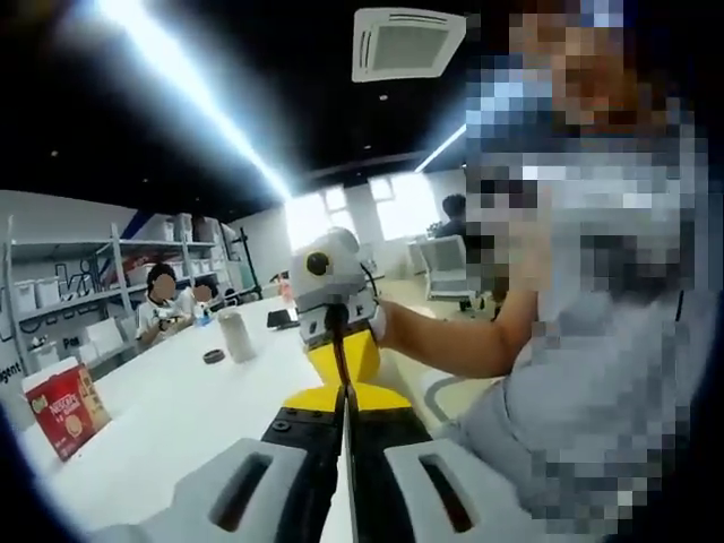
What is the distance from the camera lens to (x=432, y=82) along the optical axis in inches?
73.74

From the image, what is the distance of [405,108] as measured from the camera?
7.944 ft

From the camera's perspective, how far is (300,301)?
23.8 centimetres

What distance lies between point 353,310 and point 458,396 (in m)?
0.355

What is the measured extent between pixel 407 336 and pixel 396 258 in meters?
4.476

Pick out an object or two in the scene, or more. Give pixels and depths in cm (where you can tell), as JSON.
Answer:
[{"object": "red Nescafe box", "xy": [65, 408]}, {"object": "pale cup", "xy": [236, 336], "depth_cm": 62.6}, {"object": "white table", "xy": [170, 424]}, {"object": "narrow strip", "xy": [346, 453]}]

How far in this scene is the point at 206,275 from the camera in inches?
139.87

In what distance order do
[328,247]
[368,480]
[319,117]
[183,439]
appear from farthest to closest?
[319,117] → [183,439] → [328,247] → [368,480]

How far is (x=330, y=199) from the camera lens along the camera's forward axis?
4.648 metres

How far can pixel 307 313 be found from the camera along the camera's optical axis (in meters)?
0.237

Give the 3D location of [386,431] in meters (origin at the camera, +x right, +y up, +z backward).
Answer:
(0.011, -0.050, -0.064)

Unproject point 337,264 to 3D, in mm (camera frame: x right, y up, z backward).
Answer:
(-16, 10, -235)

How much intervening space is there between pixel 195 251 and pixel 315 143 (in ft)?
9.034

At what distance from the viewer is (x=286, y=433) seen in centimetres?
6.2

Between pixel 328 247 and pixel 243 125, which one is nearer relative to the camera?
pixel 328 247

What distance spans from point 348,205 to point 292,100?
2795mm

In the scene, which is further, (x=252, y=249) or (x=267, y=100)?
(x=252, y=249)

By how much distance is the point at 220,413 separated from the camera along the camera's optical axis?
1.188 ft
